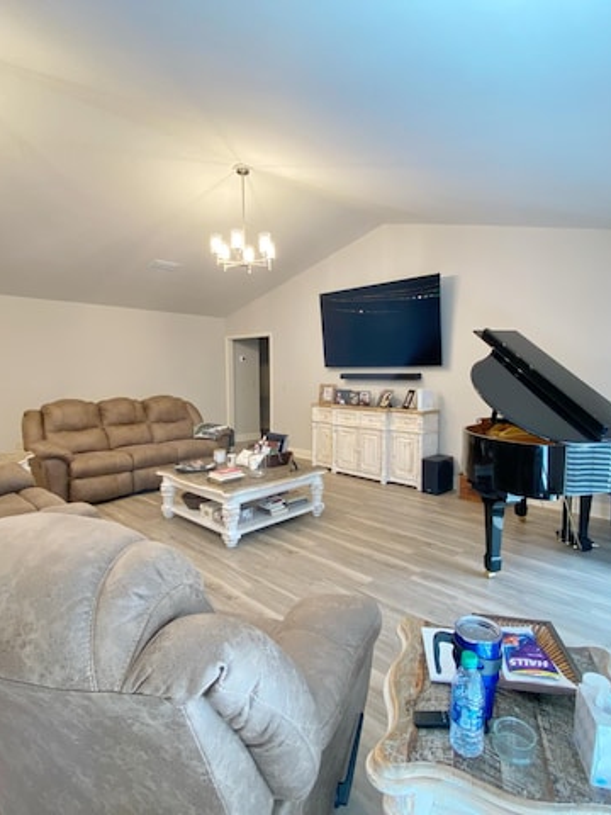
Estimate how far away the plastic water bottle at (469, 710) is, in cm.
100.0
